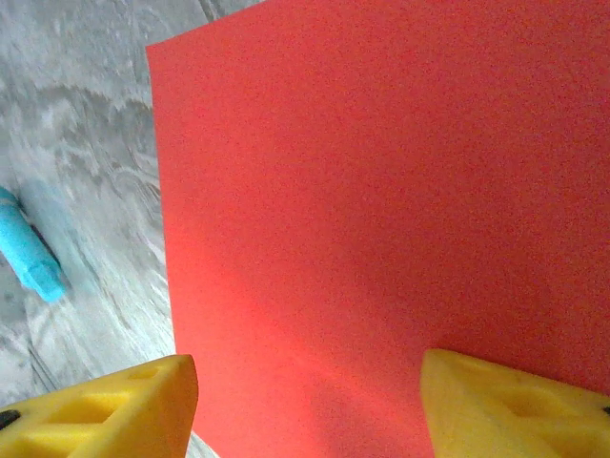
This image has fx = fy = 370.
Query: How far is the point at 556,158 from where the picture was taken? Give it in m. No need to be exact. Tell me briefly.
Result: Maybe 0.07 meters.
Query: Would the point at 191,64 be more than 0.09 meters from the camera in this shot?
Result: yep
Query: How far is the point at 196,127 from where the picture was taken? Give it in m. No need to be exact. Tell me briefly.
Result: Roughly 0.15 meters from the viewpoint.
